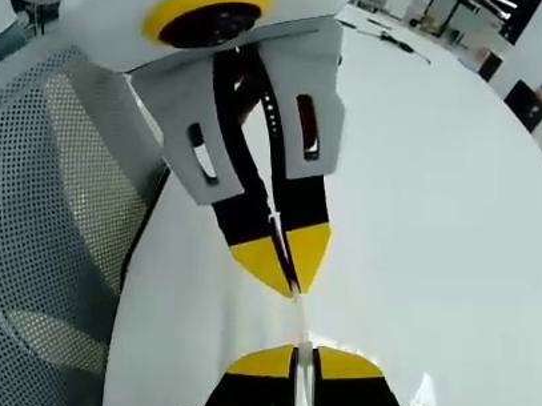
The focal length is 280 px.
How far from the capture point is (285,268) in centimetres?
13.8

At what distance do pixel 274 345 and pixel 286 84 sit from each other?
0.567 feet

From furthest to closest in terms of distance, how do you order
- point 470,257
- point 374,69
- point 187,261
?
point 374,69 > point 470,257 > point 187,261

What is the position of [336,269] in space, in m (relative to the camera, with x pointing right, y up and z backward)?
(0.057, -0.059, -0.236)

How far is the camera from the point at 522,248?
0.323 metres

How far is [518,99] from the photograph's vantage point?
144.9 cm

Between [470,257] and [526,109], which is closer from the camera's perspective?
[470,257]

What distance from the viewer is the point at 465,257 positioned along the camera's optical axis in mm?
280

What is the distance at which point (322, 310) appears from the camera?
0.211 meters

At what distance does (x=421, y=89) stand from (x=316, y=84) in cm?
62.8

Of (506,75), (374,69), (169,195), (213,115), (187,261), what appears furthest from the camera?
(506,75)

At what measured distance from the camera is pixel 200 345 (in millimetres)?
176

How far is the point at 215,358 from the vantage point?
0.566 feet

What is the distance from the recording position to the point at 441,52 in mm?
1055

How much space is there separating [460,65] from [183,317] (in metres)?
1.497

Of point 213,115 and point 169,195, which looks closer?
point 213,115

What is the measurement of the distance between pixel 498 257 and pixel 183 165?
40.9 centimetres

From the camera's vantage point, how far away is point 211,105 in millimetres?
106

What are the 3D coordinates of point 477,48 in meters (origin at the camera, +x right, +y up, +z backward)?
(2.806, 2.240, -2.685)

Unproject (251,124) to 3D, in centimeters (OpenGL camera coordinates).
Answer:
(-2.5, 9.4, -32.7)

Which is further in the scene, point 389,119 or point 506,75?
point 506,75

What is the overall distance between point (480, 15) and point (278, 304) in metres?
4.844

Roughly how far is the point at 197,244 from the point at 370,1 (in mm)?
4595
